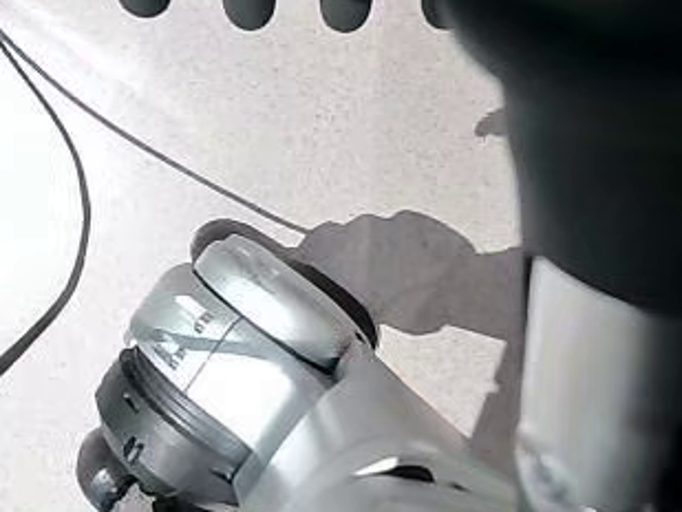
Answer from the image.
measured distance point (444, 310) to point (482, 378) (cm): 7.5
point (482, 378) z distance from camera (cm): 67.5
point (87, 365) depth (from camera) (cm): 62.2
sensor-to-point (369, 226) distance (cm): 65.5
